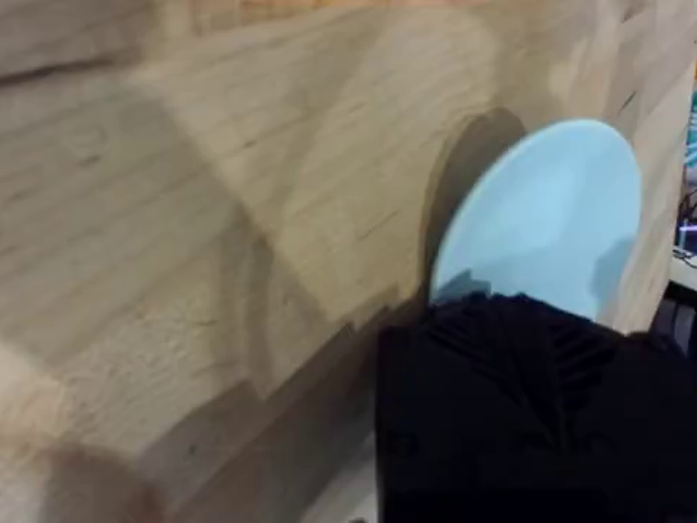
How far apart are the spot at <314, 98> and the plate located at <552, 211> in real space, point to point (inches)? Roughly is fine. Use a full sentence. From the spot at <314, 98> to the plate located at <552, 211> it is 4 in.
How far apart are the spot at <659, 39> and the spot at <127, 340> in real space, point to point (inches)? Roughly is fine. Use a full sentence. From the spot at <659, 39> to the spot at <127, 340> it is 19 in.
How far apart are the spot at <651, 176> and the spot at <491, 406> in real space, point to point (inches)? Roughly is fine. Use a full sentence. From the spot at <651, 176> to the spot at <491, 406> it is 19 in.
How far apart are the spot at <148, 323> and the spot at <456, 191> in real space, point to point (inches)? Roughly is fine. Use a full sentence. From the spot at <148, 323> to the spot at <456, 191> it is 5 in.
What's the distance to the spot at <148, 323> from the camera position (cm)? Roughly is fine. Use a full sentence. The spot at <148, 323> lies at roughly 10 cm from the camera.
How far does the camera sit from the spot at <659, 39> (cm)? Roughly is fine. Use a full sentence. Relative to the camera, the spot at <659, 39> sits at a depth of 44 cm.
